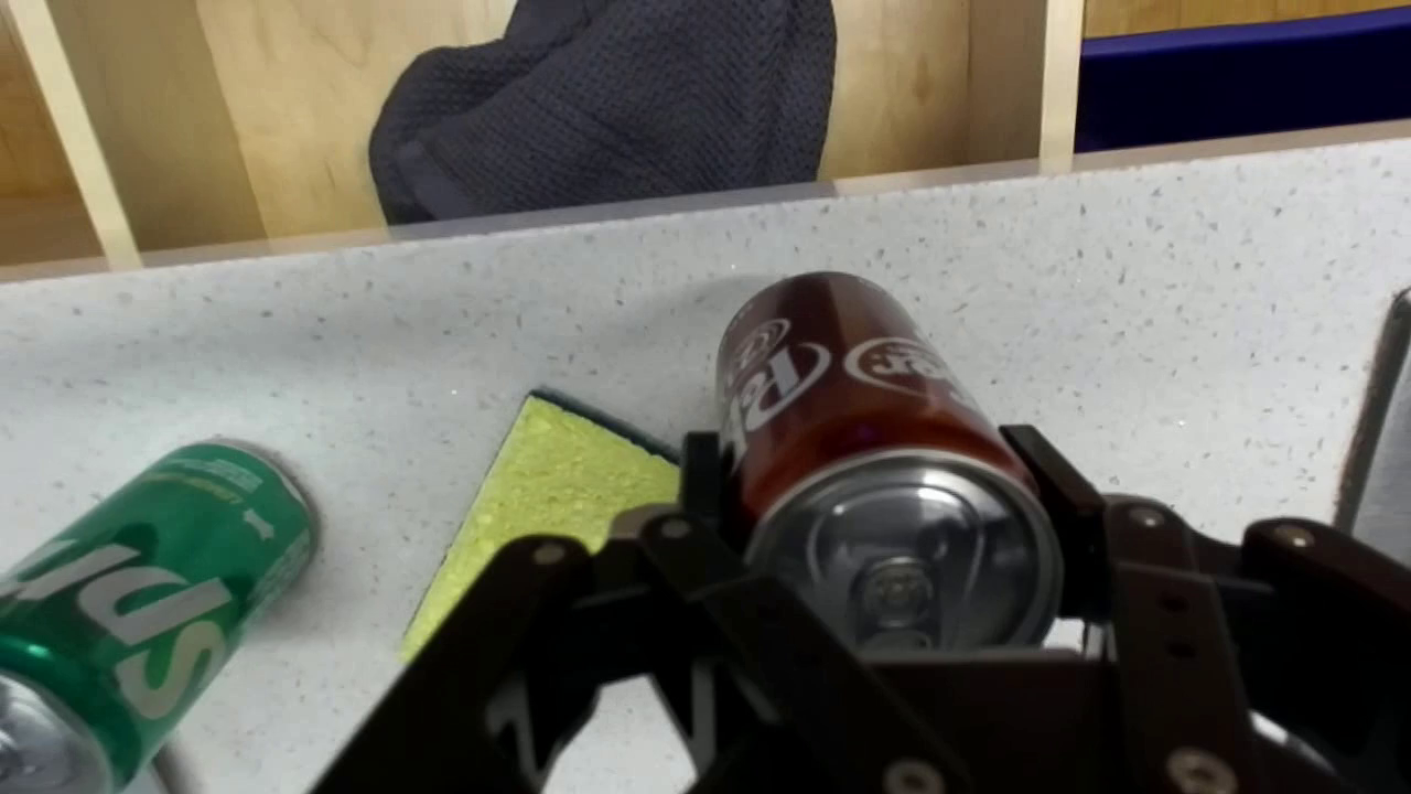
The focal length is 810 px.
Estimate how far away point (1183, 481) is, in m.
0.283
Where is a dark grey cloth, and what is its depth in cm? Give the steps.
Pixel: (634, 97)
Edges: (378, 120), (832, 73)
Apparent size = √((832 - 378)² + (120 - 73)²) = 456 px
Real size ≈ 20.2 cm
Depth = focal length × real size / apparent size = 810 × 20.2 / 456 = 35.9 cm
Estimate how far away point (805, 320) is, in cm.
17.6
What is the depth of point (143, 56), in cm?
32.0
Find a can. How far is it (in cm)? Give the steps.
Pixel: (135, 599)
Edges: (40, 548), (207, 684)
Apparent size = √((207 - 40)² + (684 - 548)²) = 215 px
Real size ≈ 5.4 cm
Depth = focal length × real size / apparent size = 810 × 5.4 / 215 = 20.3 cm
